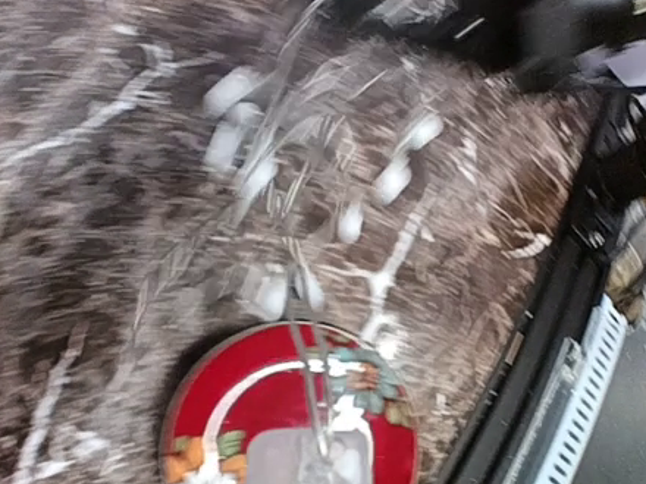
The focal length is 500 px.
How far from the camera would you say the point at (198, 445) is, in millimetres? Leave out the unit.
259

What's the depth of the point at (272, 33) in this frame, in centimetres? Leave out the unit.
38

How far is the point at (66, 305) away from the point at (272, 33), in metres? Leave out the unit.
0.26

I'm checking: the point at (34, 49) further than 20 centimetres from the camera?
yes

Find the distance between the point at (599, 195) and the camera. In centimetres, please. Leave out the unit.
46

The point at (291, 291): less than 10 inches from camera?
no

